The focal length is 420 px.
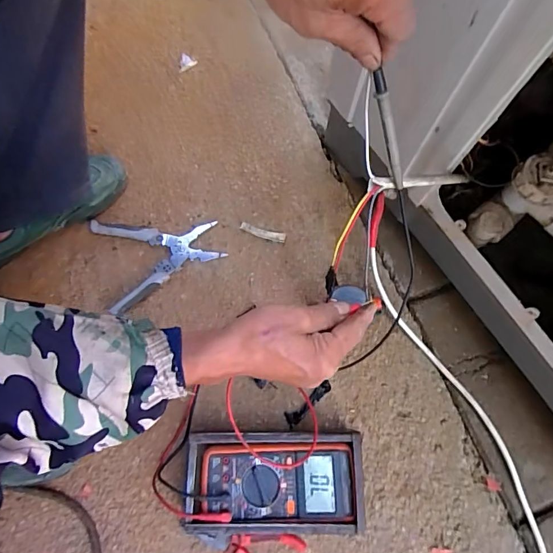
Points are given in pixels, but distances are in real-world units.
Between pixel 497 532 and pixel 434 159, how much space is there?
1.506ft

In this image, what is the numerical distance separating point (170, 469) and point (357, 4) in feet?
1.710

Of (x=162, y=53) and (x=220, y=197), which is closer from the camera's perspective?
(x=220, y=197)

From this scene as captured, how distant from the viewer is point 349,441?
0.514m

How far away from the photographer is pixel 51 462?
1.158 feet

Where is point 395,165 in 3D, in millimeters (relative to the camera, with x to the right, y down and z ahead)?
(104, -98, 369)

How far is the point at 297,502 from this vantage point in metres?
0.504

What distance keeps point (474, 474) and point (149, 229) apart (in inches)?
21.66

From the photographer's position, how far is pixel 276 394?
0.569 metres

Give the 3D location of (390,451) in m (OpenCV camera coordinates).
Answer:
(0.146, 0.226, 0.559)

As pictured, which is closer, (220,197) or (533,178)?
(533,178)

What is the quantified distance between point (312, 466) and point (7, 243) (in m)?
0.483

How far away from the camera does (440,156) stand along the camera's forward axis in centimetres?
44.3

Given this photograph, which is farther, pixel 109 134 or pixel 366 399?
pixel 109 134

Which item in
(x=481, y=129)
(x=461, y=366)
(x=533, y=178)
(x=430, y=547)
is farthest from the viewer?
(x=461, y=366)

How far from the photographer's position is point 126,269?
2.032ft

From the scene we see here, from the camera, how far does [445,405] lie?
0.579 m

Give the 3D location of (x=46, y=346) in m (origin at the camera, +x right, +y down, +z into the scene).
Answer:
(-0.166, 0.050, 0.301)

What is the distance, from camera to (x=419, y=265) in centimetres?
62.4

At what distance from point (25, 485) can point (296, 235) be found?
477mm

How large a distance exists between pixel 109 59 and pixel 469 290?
2.295 feet

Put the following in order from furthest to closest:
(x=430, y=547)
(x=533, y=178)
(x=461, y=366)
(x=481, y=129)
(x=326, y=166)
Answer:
(x=326, y=166)
(x=461, y=366)
(x=430, y=547)
(x=533, y=178)
(x=481, y=129)

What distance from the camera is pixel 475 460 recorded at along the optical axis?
56.4 centimetres
